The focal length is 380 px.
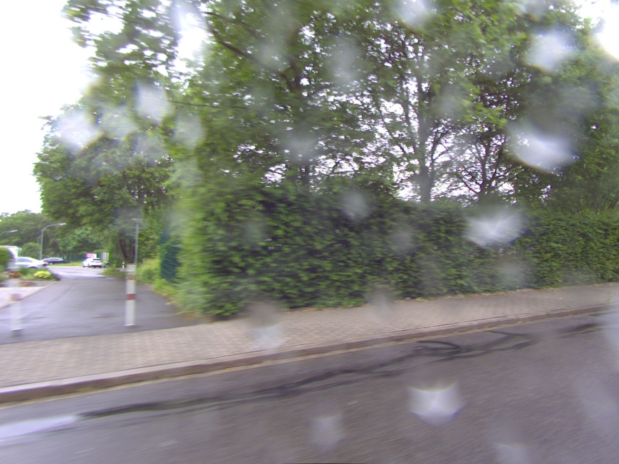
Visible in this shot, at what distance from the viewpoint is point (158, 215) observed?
2468 cm

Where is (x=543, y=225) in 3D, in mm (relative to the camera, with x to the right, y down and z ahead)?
(7206, -186, 11348)

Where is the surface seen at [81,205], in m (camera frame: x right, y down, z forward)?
(-13.59, -1.50, 23.47)

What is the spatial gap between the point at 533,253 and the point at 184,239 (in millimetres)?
9750

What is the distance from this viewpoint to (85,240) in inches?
3167

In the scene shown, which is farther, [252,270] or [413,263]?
[413,263]

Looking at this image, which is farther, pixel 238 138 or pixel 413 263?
pixel 413 263

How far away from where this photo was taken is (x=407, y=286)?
28.8 feet

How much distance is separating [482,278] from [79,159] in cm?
2409

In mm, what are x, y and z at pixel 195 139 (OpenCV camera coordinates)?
(-3108, -2421, 10590)

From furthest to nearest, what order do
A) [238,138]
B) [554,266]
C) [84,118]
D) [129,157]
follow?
[129,157], [554,266], [238,138], [84,118]

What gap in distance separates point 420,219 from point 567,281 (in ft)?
21.0

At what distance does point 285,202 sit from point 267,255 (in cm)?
125

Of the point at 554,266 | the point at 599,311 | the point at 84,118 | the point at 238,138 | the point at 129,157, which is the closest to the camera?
the point at 84,118

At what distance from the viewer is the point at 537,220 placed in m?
11.1

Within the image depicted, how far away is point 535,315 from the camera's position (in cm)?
751

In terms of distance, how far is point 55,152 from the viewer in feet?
79.6

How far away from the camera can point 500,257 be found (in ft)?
33.6

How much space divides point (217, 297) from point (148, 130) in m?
4.88

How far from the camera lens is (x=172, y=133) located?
808 cm

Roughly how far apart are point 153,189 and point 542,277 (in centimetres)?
2204

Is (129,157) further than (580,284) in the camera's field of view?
Yes

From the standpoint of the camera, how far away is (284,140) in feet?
25.6
